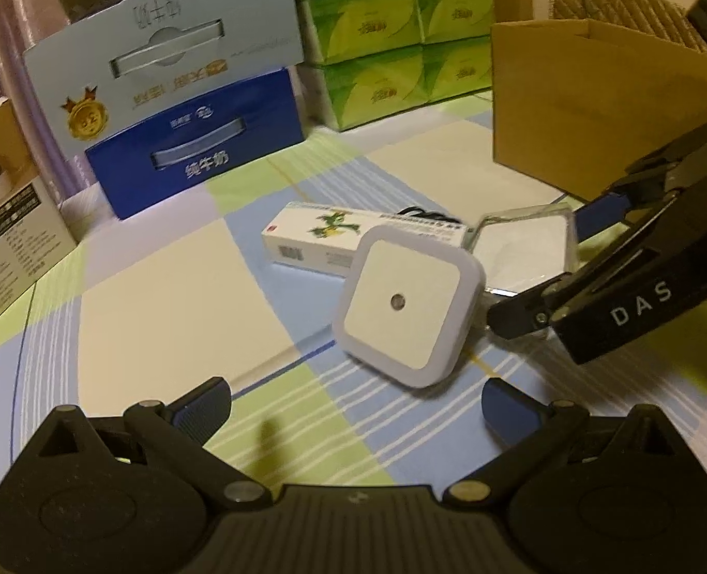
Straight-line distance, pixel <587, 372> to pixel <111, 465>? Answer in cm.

19.7 cm

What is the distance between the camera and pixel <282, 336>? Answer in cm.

21.5 cm

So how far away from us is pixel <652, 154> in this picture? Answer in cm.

15.8 cm

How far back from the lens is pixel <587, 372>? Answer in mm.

165 mm

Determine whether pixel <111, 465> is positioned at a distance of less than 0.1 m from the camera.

yep

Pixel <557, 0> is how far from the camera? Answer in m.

0.607 m

